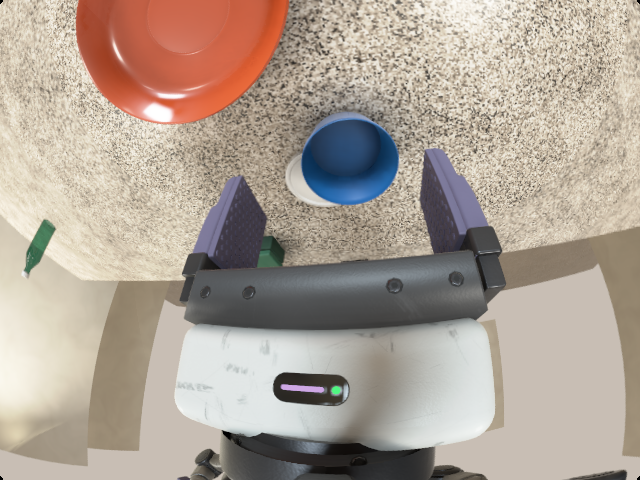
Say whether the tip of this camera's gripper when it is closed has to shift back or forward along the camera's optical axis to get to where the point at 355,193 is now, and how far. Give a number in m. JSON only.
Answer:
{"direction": "forward", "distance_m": 0.142}

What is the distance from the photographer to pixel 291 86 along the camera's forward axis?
211mm

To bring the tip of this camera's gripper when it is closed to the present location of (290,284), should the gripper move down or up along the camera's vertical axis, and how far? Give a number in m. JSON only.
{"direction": "down", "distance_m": 0.042}

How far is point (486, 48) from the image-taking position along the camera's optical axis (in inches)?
5.58

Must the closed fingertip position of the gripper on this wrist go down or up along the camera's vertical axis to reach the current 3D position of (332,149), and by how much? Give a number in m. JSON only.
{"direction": "up", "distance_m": 0.076}

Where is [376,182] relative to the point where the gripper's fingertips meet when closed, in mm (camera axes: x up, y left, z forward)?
(36, -56, 134)

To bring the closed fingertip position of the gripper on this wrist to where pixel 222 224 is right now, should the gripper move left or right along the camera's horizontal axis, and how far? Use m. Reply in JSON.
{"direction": "left", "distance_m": 0.053}

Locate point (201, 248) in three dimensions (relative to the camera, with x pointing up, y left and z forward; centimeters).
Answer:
(-0.4, 5.2, 9.6)

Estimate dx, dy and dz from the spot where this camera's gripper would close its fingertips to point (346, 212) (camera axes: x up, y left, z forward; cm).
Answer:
(1.4, -3.3, 24.6)

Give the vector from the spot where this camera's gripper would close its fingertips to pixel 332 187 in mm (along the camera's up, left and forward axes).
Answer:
(32, -6, 146)

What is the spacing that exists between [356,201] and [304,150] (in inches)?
3.23

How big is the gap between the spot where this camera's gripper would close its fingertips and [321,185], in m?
0.14

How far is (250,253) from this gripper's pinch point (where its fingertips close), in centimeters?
5.9

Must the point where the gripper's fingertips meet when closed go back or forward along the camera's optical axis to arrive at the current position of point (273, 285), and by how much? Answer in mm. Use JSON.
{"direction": "back", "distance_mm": 57}

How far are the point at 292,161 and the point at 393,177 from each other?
0.13m

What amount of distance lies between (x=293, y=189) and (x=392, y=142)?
15.9 cm

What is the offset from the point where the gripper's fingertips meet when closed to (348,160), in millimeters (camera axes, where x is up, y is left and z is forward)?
(66, -26, 147)

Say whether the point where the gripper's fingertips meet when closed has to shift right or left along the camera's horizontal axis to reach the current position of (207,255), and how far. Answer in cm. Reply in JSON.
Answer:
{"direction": "left", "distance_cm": 5.6}

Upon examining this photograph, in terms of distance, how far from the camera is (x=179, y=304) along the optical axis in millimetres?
4625

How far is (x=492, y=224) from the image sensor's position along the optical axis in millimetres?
365
